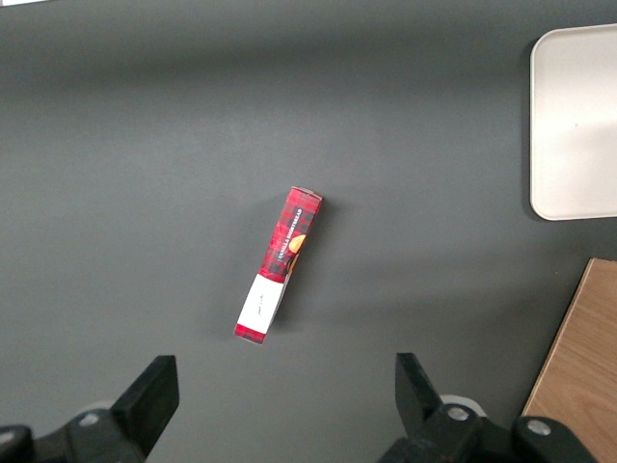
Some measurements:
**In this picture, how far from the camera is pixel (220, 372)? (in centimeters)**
58.8

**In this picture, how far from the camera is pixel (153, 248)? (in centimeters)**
56.5

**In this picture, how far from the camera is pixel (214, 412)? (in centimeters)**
59.9

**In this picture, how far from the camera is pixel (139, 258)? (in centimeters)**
56.8

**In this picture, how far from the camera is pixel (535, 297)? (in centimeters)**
55.6

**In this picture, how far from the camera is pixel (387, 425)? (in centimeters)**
60.4

